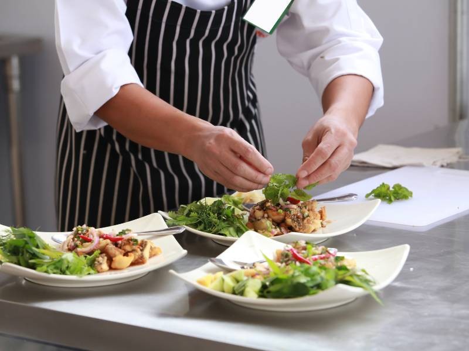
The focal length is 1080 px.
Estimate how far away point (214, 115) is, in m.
2.177
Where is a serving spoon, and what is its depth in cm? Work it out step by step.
Location: (146, 233)
Endpoints: (53, 237), (185, 229)
Apparent span = sqrt((185 - 53)**2 + (237 - 229)**2) = 132 px
Physical span ~ 19.0 cm
Depth = focal length * physical span / apparent span = 1080 * 19.0 / 132 = 155.5 cm
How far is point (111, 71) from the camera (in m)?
1.841
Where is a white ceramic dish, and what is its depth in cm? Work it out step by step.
Location: (319, 301)
Endpoints: (173, 273), (398, 273)
Apparent span = 398 - 173 = 225 px
Physical span ~ 28.5 cm
Depth = focal length * physical span / apparent span = 1080 * 28.5 / 225 = 136.8 cm
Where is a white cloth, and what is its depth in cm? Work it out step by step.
Location: (407, 157)
Endpoints: (352, 160), (462, 154)
Apparent span = sqrt((462 - 352)**2 + (160 - 154)**2) = 110 px
Physical span ~ 24.1 cm
Depth = focal length * physical span / apparent span = 1080 * 24.1 / 110 = 236.6 cm
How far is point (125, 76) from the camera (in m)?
1.841
